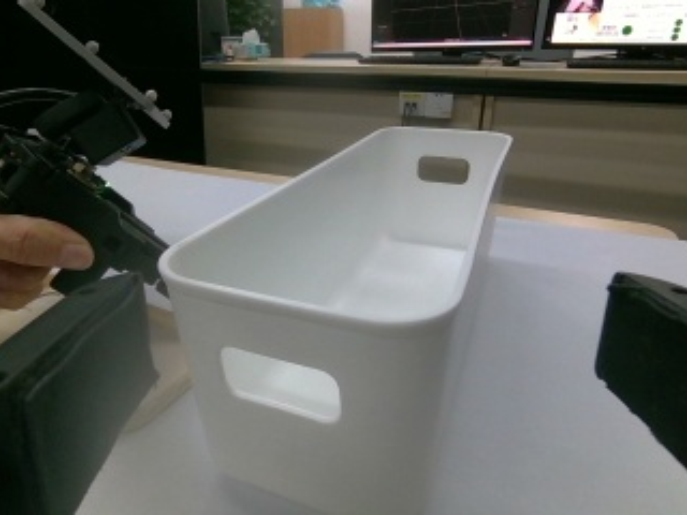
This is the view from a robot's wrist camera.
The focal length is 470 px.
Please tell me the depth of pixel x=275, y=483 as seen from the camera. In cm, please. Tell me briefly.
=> It's about 17.3 centimeters away.
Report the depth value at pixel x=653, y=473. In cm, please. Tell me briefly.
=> It's about 19.9 centimeters away.
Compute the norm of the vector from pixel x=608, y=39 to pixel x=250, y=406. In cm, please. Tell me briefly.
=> 177.6 centimeters
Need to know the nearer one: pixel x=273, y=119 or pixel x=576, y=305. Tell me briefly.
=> Pixel x=576, y=305.
